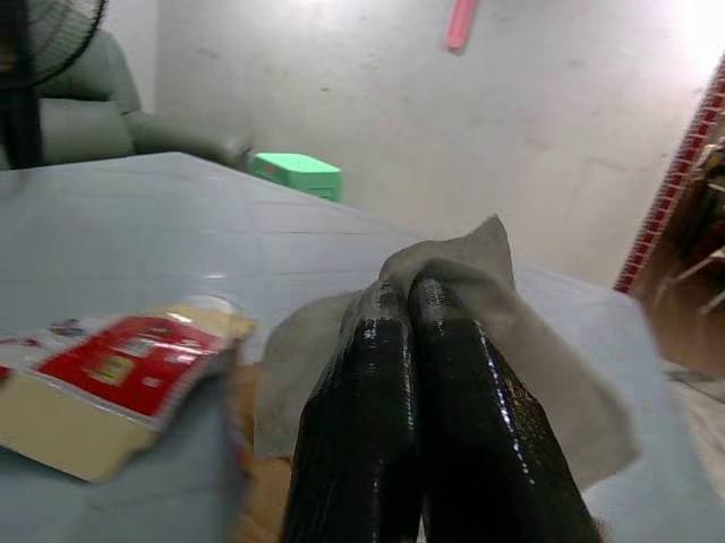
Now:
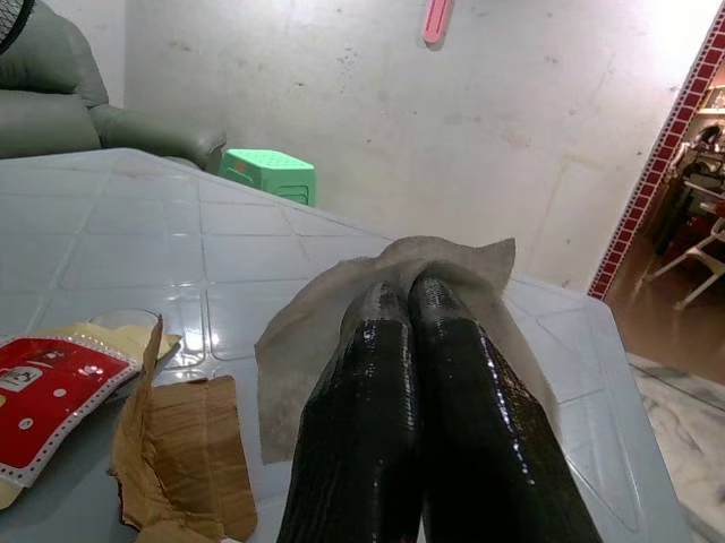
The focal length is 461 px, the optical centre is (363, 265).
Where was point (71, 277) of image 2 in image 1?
[151, 268]
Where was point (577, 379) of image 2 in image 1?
[607, 365]
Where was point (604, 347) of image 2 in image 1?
[631, 338]
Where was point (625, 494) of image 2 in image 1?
[655, 462]
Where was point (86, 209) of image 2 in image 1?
[150, 209]
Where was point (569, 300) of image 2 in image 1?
[596, 295]
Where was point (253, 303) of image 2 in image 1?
[309, 293]
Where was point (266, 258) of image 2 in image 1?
[315, 253]
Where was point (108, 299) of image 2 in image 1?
[185, 286]
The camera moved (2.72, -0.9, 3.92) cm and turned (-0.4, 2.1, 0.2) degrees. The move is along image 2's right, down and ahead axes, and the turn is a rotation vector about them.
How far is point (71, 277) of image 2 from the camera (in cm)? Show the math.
In image 1: (151, 268)
Lens distortion: small
With the camera's turn undone = (151, 268) rotated by (0.4, -2.1, -0.2) degrees = (130, 266)
Disparity in x = 130 - 71 = 59 px
Pixels from centre = 130 - 363 = -233 px
Depth = (focal length * move right - pixels from centre * move ahead) / disparity = (461 * 2.72 - (-233) * 3.92) / 59 = (1253.92 - (-913.36)) / 59 = 2167.28 / 59 = 36.7 cm
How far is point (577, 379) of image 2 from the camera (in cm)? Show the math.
In image 1: (607, 365)
Lens distortion: small
With the camera's turn undone = (607, 365) rotated by (0.4, -2.1, -0.2) degrees = (586, 359)
Disparity in y = 359 - 379 = -20 px
Pixels from centre = 359 - 265 = 94 px
Depth = (focal length * move down - pixels from centre * move ahead) / disparity = (461 * (-0.9) - 94 * 3.92) / (-20) = (-414.9 - 368.48) / (-20) = -783.38 / (-20) = 39.2 cm
